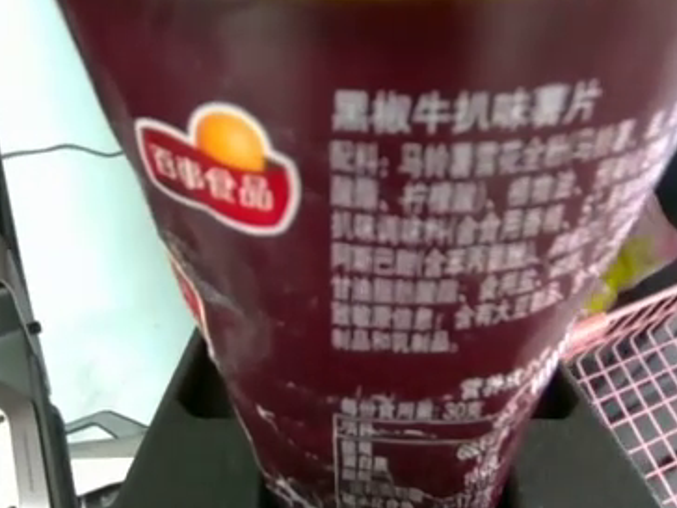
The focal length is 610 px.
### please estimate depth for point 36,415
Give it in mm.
397 mm.

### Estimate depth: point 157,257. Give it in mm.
1314 mm.

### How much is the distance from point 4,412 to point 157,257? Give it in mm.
940 mm.

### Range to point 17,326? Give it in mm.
432 mm.

